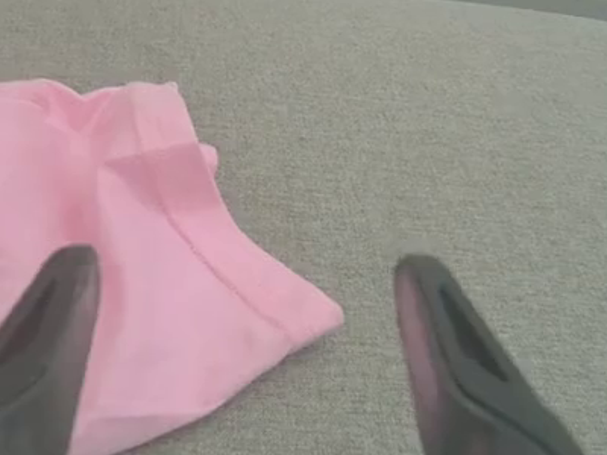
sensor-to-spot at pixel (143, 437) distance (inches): 7.5
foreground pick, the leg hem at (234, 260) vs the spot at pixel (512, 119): leg hem at (234, 260)
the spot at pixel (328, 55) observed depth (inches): 14.4
